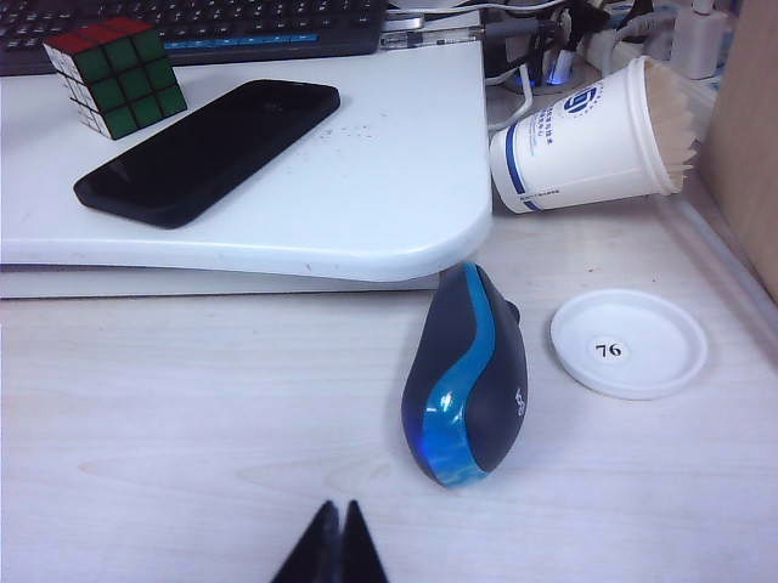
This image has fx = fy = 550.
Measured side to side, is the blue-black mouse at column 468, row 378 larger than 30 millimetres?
Yes.
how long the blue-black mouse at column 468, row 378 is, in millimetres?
79 millimetres.
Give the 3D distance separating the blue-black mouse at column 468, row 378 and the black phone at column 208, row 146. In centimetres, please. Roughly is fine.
22 centimetres.
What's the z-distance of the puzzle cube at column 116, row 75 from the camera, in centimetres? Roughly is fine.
36 centimetres.
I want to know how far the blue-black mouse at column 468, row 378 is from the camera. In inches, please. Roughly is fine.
8 inches.
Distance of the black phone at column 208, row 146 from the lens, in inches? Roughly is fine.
13 inches.
